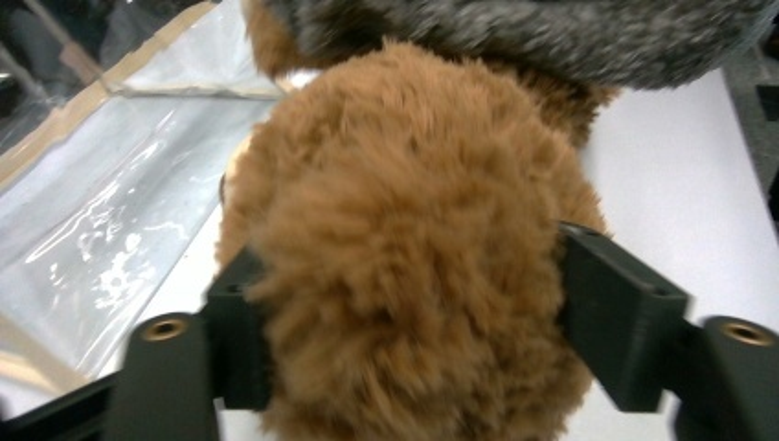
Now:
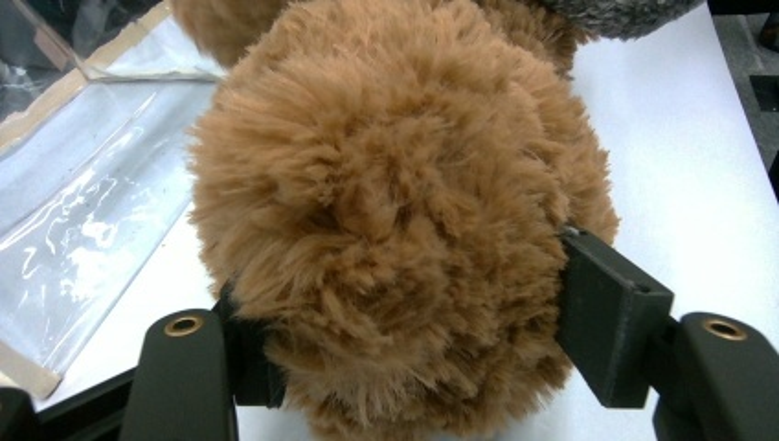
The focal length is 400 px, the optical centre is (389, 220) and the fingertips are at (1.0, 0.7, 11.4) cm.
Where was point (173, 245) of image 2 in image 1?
[195, 256]
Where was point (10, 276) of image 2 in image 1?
[41, 283]
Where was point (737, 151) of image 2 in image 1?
[737, 178]
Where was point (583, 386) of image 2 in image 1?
[595, 392]
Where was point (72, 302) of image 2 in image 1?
[102, 308]
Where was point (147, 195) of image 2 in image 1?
[170, 207]
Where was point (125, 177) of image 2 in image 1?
[149, 189]
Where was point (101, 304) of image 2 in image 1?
[129, 311]
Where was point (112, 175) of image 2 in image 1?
[136, 187]
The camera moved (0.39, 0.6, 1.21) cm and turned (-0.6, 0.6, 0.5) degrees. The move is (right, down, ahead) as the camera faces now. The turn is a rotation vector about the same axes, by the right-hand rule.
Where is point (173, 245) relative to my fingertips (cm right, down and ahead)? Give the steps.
In image 1: (195, 256)
Lens distortion: small
Corrected for the turn = (195, 256) rotated by (0.6, -0.6, -0.5) degrees = (190, 254)
Parallax in x = 190 - 173 = 17 px
Pixels from centre = 190 - 389 = -199 px
Depth = (focal length * move right - pixels from centre * move ahead) / parallax = (400 * 0.39 - (-199) * 1.21) / 17 = (156 - (-240.79)) / 17 = 396.79 / 17 = 23.3 cm
Right of the camera = (x - centre x) * depth / focal length = (173 - 389) * 23.3 / 400 = -12.6 cm
Down from the camera = (y - centre y) * depth / focal length = (245 - 220) * 23.3 / 400 = 1.5 cm
Offset = (right, down, depth) - fingertips = (-12.6, 1.5, 23.3) - (1.0, 0.7, 11.4) = (-13.6, 0.8, 11.9) cm
Between the fingers? no
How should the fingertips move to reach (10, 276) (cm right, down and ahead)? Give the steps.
In image 1: (41, 283)
Lens distortion: small
Corrected for the turn = (41, 283) rotated by (0.6, -0.6, -0.5) degrees = (35, 282)
Parallax in x = 35 - 10 = 25 px
Pixels from centre = 35 - 389 = -354 px
Depth = (focal length * move right - pixels from centre * move ahead) / parallax = (400 * 0.39 - (-354) * 1.21) / 25 = (156 - (-428.34)) / 25 = 584.34 / 25 = 23.4 cm
Right of the camera ~ -22.4 cm
Down from the camera ~ 3.3 cm
Offset = (right, down, depth) - fingertips = (-22.4, 3.3, 23.4) - (1.0, 0.7, 11.4) = (-23.4, 2.6, 12.0) cm
Between the fingers? no
